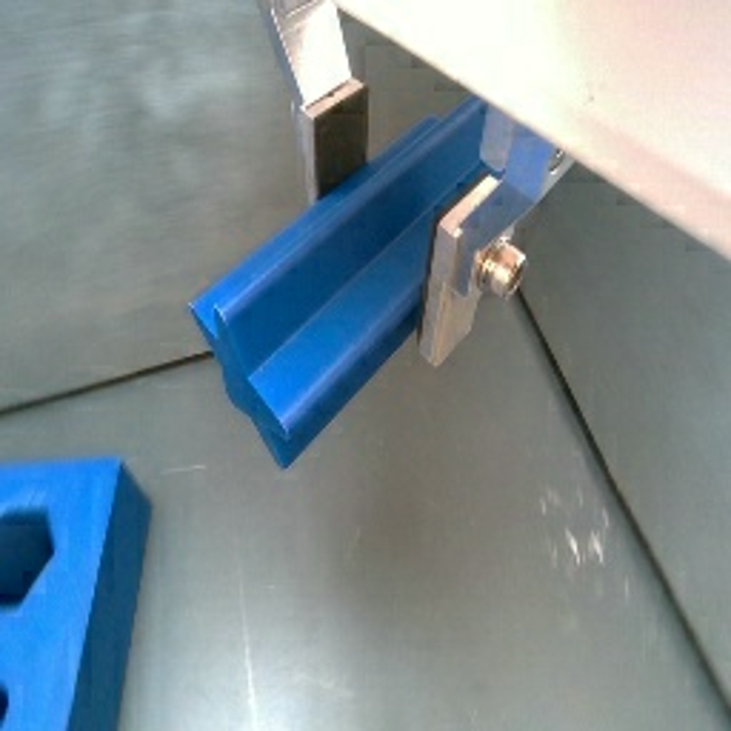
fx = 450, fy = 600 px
Distance from the board at (75, 586) to pixel (147, 466)? Measure in centimeters. Roughly is fine.
Close to 9 centimetres.
Estimate how far pixel (486, 461) lies from pixel (418, 289) in the physical scene. Measure in centimeters. Roughly is fine.
It comes to 21 centimetres.
Tell me the distance between the camera and pixel (418, 289). Measure in centimeters. Roughly is fine.
I'd estimate 13 centimetres.
